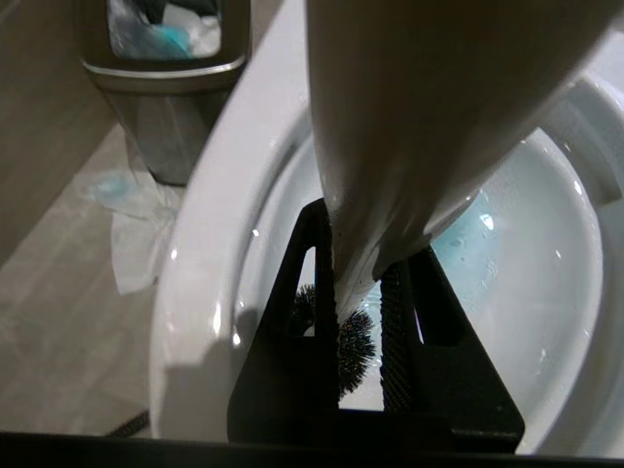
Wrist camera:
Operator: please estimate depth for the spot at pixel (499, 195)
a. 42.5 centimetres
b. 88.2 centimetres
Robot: a
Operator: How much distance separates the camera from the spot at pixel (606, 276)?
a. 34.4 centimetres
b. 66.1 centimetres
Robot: a
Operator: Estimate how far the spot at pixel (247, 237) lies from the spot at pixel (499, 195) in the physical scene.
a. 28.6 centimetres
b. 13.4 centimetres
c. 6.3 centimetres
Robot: a
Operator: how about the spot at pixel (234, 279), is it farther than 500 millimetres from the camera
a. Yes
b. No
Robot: b
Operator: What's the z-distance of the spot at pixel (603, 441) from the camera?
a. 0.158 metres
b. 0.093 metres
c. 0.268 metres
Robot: c
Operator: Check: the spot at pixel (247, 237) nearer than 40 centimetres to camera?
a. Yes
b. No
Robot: a
